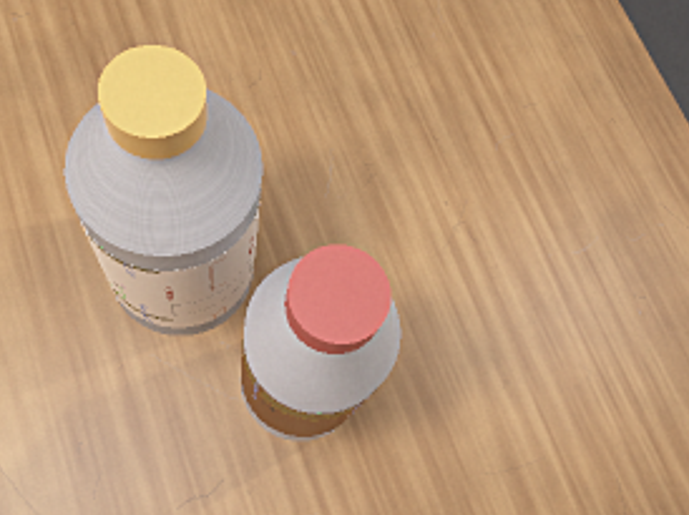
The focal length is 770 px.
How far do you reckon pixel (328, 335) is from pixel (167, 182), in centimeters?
7 cm
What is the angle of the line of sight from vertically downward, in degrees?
22°
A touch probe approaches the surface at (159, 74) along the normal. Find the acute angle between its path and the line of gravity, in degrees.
0°
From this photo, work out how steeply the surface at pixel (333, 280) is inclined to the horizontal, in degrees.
0°
